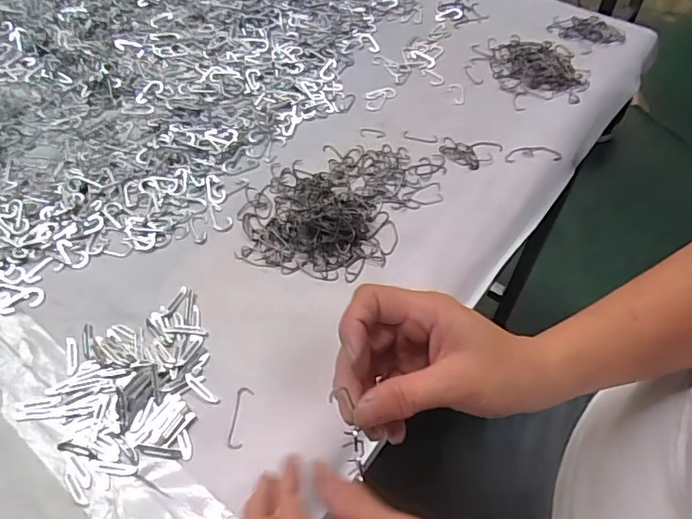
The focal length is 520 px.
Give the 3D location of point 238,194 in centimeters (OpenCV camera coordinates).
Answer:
(-10.9, -6.6, 53.3)

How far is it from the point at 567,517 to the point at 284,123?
0.465 meters

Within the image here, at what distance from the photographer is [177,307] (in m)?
0.453

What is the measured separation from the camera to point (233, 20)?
2.327 feet

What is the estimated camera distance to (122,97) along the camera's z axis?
0.622 metres

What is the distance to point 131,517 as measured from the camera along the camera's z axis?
1.159 feet

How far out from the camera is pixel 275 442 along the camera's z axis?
0.384 metres

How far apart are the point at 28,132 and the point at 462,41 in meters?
0.544

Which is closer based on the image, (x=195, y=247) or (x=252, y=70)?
(x=195, y=247)

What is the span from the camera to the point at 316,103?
2.035 ft

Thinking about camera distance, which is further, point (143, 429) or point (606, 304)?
point (143, 429)

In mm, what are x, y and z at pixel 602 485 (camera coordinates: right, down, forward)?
(166, 146, 338)

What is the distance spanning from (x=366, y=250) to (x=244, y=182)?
0.503 ft

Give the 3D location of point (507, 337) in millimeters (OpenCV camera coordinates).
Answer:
(89, 43, 289)

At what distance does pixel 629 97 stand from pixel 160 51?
0.583 meters

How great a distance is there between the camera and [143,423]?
15.47 inches

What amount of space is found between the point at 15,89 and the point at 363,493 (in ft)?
2.089

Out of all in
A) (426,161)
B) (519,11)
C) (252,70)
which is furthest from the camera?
(519,11)

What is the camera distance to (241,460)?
0.376 metres

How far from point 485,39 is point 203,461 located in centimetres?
61.4

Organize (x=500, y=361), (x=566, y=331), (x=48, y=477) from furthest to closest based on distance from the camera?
(x=48, y=477), (x=566, y=331), (x=500, y=361)

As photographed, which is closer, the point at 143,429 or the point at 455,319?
the point at 455,319

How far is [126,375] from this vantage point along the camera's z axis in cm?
41.4
